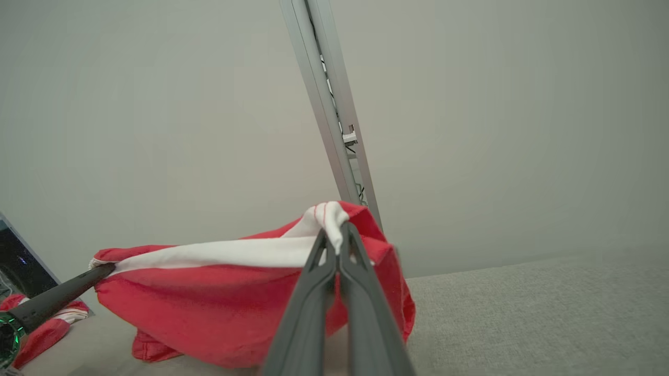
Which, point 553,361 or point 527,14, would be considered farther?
point 527,14

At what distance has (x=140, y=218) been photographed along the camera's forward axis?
59.2 centimetres

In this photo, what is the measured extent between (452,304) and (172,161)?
1.775 ft

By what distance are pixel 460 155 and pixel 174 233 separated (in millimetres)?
624

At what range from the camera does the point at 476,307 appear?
0.809 feet

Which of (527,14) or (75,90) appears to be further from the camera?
(75,90)

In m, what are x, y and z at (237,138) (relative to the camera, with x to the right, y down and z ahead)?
(-0.178, -0.089, 0.478)

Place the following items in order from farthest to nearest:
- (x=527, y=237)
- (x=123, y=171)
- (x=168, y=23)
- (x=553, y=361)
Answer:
(x=123, y=171) → (x=527, y=237) → (x=168, y=23) → (x=553, y=361)

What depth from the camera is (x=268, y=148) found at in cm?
47.7

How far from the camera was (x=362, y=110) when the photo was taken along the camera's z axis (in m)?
0.432

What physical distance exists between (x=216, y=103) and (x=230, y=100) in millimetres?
28

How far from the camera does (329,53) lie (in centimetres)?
40.6

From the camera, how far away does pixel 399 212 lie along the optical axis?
0.497 metres

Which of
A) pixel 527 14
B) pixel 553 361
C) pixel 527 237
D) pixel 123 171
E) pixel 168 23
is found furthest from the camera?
pixel 123 171

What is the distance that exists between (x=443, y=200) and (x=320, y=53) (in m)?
0.331

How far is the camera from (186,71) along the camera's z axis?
17.31 inches

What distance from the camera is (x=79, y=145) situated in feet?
1.734

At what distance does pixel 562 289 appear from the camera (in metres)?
0.239

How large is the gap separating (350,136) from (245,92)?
196mm

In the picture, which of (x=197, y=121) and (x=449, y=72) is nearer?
(x=449, y=72)

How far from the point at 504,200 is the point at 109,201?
2.715 feet

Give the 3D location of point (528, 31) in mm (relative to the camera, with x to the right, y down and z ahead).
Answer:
(265, -210, 339)

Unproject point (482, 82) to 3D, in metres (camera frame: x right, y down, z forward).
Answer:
(0.221, -0.153, 0.376)
